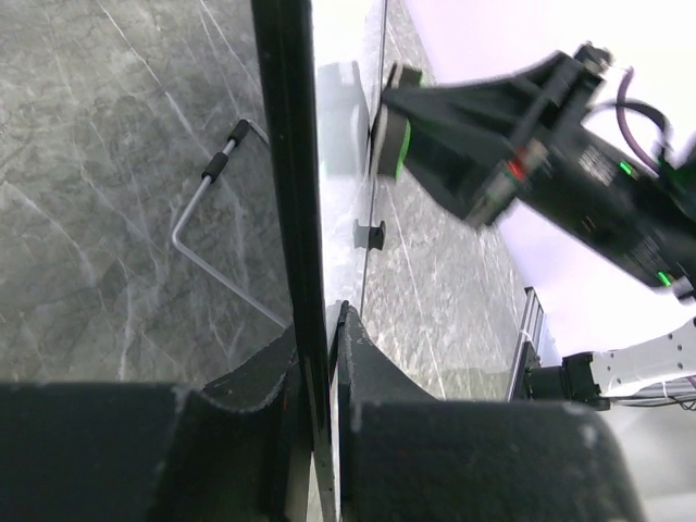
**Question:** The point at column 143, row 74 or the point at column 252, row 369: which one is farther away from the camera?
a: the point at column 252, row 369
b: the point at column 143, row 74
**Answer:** b: the point at column 143, row 74

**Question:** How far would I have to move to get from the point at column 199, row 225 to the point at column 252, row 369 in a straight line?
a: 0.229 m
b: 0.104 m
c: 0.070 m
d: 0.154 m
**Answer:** a: 0.229 m

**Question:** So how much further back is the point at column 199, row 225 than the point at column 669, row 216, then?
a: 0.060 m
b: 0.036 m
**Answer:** a: 0.060 m

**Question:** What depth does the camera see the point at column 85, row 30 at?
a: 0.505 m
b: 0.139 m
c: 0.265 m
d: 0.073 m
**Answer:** c: 0.265 m

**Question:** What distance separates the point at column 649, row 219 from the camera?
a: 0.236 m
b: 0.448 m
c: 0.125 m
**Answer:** a: 0.236 m

